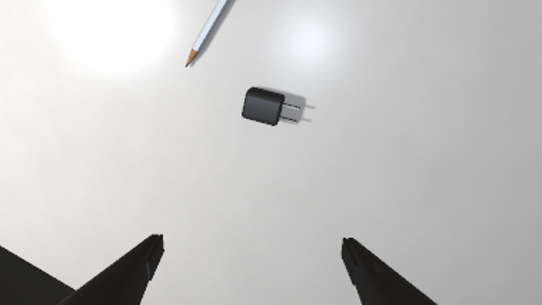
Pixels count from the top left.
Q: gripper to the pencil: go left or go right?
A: To bring the tool in line with the pencil, nudge it left.
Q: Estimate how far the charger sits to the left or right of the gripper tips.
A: In the left-right direction, the charger is displaced from the claw by 10 millimeters to the right.
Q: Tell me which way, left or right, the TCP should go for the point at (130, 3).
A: The point at (130, 3) lies to the gripper's left.
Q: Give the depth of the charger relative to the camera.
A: From where the picture was taken, the charger is about 329 millimeters away.
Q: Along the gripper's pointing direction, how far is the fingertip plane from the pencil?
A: The forward offset of the pencil from the gripper's fingertips along the gripper's axis is 235 millimeters.
